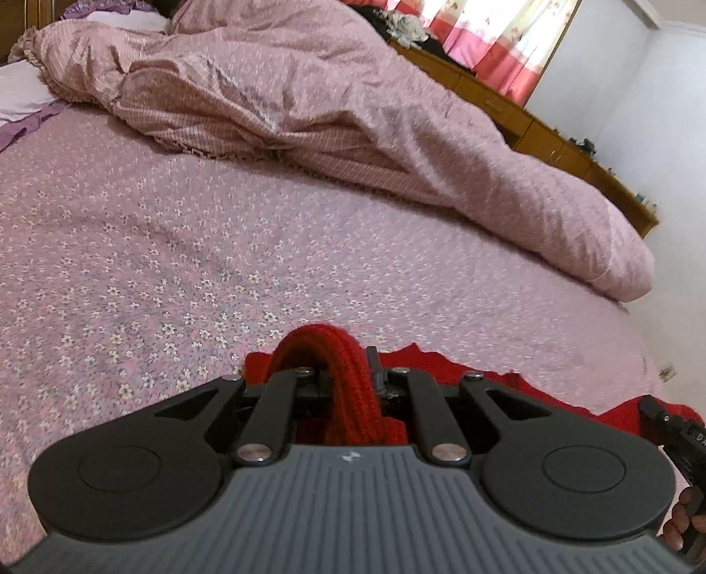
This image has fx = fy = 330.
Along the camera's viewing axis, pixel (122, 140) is 404 millimetres out.
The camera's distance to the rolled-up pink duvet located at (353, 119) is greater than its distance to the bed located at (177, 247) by 143 millimetres.
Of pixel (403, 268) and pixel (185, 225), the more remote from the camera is pixel (403, 268).
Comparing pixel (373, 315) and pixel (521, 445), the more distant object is pixel (373, 315).
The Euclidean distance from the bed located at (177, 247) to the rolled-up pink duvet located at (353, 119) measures 307 millimetres.
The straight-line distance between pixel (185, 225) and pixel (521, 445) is 368 millimetres.
